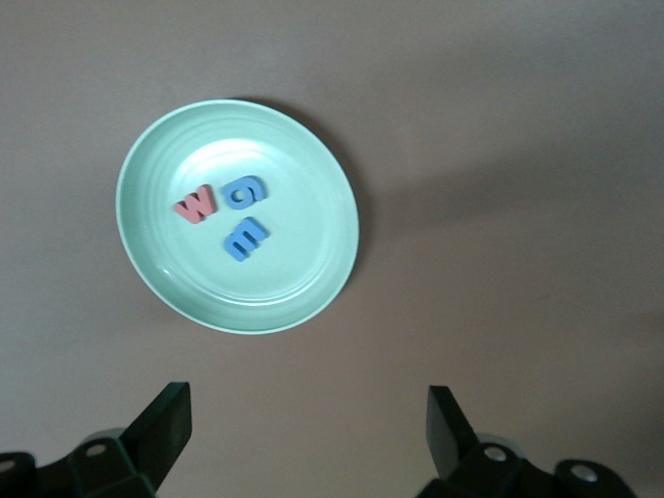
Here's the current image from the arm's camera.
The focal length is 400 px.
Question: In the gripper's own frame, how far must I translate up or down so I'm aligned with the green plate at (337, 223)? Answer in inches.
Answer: 2.8 in up.

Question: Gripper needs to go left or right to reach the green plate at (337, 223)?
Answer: Right.

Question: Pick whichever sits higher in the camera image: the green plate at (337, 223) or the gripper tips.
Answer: The green plate at (337, 223).

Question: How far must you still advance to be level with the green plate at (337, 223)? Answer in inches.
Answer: 6.8 in.

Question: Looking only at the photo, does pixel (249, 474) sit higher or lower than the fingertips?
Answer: Lower.

